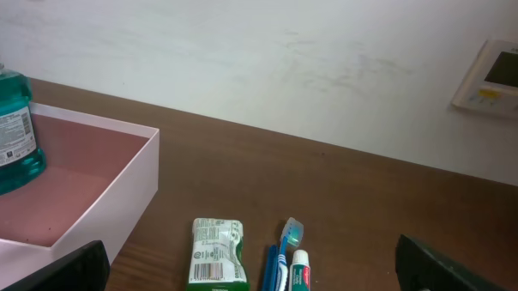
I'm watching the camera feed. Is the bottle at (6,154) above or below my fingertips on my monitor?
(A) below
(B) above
(B)
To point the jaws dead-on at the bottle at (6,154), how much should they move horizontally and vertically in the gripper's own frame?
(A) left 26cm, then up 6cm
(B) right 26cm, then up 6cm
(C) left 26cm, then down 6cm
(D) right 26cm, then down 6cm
(C)
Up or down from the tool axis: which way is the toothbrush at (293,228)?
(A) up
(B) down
(B)
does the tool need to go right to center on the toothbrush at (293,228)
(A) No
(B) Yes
(B)
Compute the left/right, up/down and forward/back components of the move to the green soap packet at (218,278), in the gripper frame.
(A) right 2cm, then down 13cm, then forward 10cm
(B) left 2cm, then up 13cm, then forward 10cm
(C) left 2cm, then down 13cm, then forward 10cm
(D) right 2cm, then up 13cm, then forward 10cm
(C)
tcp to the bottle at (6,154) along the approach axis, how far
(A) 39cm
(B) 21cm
(B)
